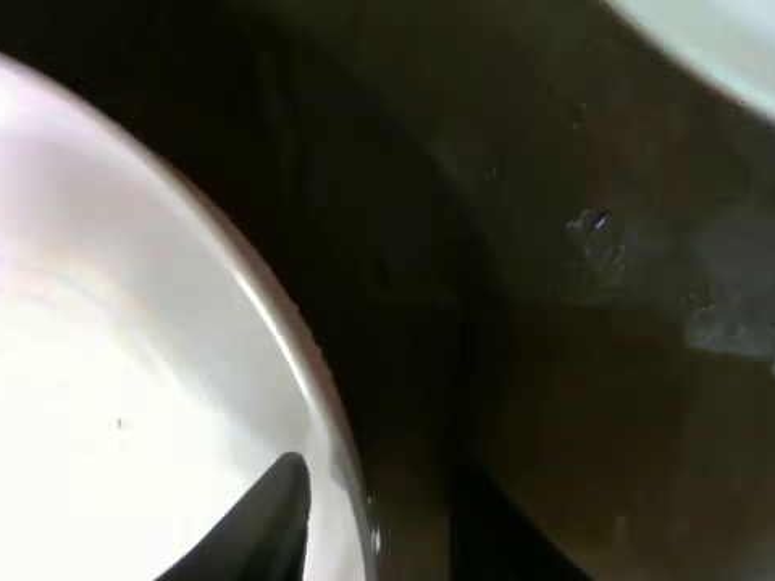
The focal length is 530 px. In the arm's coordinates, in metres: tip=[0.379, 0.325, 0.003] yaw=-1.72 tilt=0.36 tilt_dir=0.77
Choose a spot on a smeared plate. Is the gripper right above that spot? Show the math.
Smeared plate: pixel (55, 372)
Going straight down, the gripper lands at: (390, 450)
Gap right in the picture ≈ -0.081 m
Gap up in the picture ≈ 0.008 m
Picture right, in the arm's axes = (cos(yaw), sin(yaw)) = (cos(-1.72), sin(-1.72)) = (-0.149, -0.989)
Picture up, in the arm's axes = (-sin(yaw), cos(yaw)) = (0.989, -0.149)
Move = gap right × picture right + gap up × picture up = -0.081 × (-0.149, -0.989) + 0.008 × (0.989, -0.149) = (0.020, 0.079) m
Target = tip + move = (0.379, 0.325) + (0.020, 0.079) = (0.399, 0.404) m
Length of the move = √(0.020² + 0.079²) = 0.081 m
Lined up (within 0.02 m)? 0.081 ≥ 0.02, so no
